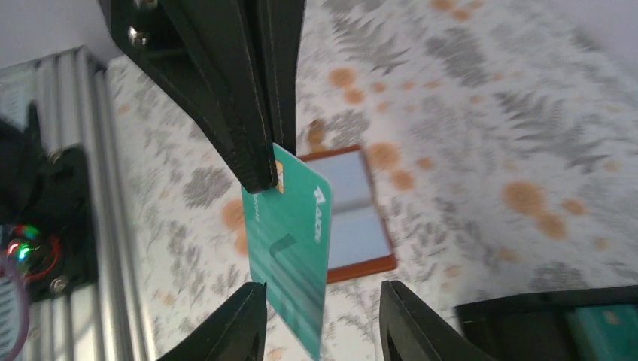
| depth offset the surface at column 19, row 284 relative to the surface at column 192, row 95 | 244 mm |
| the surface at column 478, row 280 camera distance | 341 mm |
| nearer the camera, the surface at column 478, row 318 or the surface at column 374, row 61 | the surface at column 478, row 318 |
